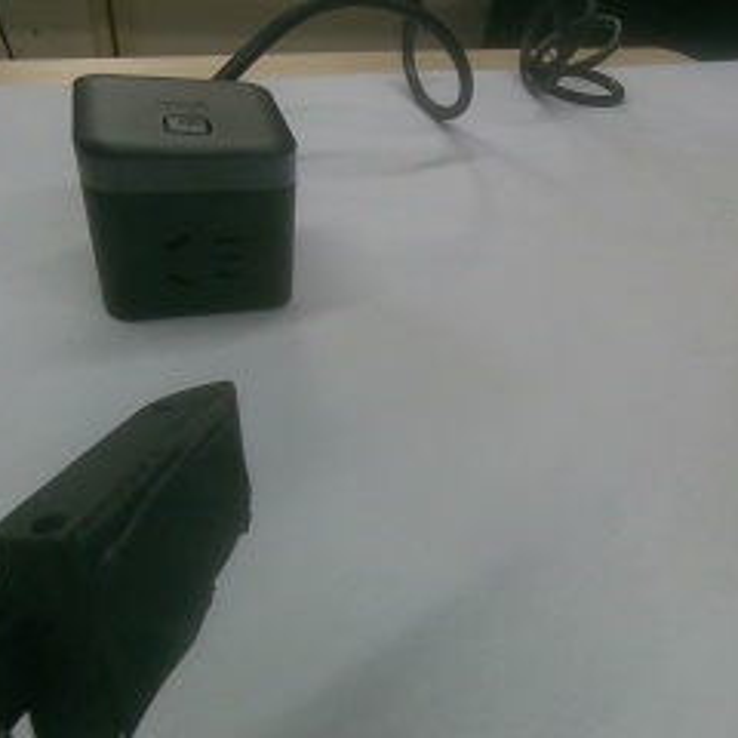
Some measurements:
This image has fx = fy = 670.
**What would you say the width of the socket cube is? Use cm.**
Approx. 5.7 cm.

**Estimate how far from the lens the socket cube is. Use cm.**
Approx. 19.1 cm.

